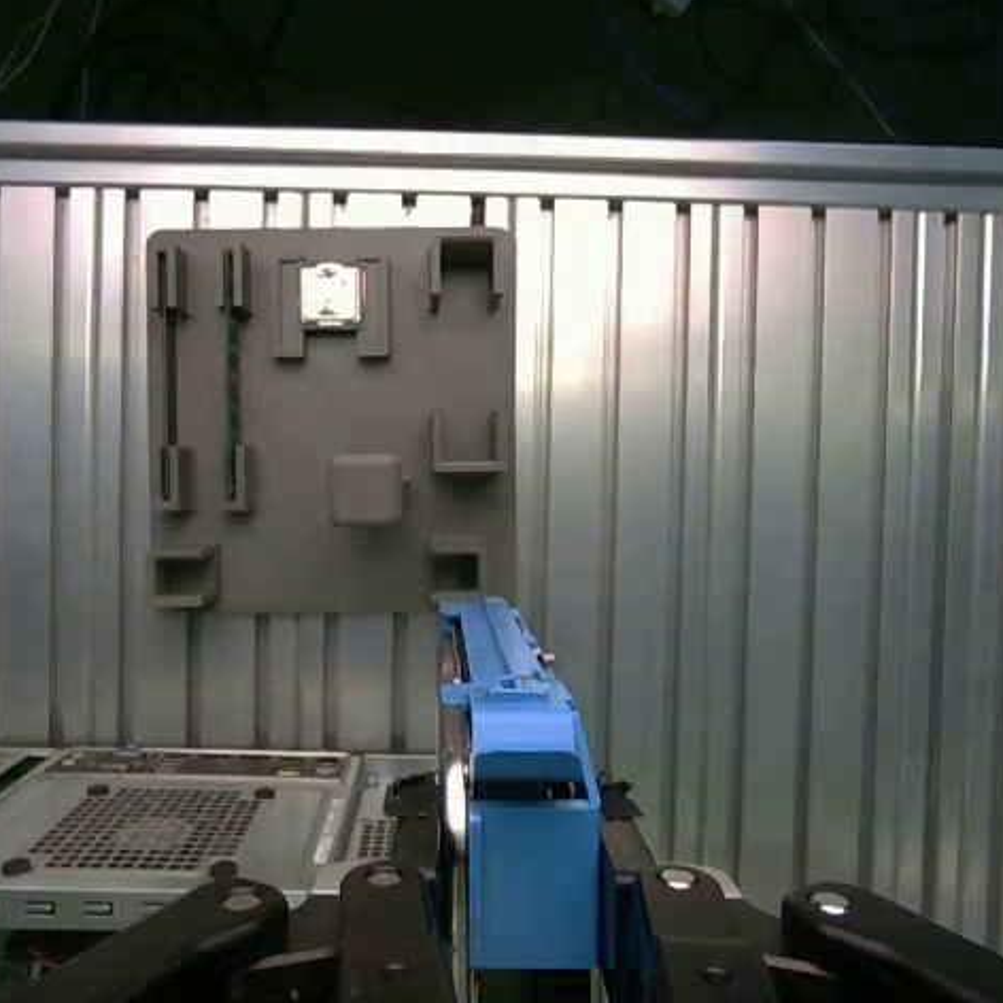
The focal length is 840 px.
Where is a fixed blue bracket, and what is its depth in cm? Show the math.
Position in the image: (534, 823)
Edge pixels: (472, 791), (595, 777)
Apparent size = √((595 - 472)² + (791 - 777)²) = 124 px
Real size ≈ 2.0 cm
Depth = focal length × real size / apparent size = 840 × 2.0 / 124 = 13.5 cm
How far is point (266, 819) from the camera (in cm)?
38.2
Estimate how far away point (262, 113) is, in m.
1.297
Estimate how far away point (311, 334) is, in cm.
47.5
